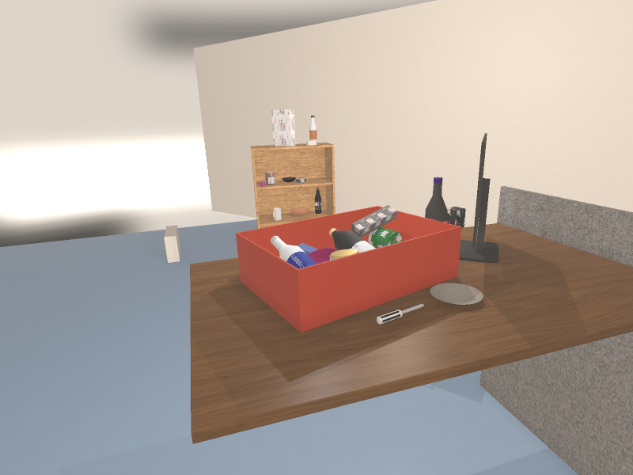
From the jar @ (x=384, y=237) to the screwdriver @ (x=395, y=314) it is 363mm.
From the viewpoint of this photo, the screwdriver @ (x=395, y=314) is 1019mm away.
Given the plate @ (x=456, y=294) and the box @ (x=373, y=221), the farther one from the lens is the box.
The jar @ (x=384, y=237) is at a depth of 1320mm.
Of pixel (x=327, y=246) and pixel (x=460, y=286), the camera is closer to pixel (x=460, y=286).
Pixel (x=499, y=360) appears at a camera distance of 869mm.
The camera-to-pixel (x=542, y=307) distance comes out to 1065mm.
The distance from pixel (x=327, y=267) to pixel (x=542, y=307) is 608mm.
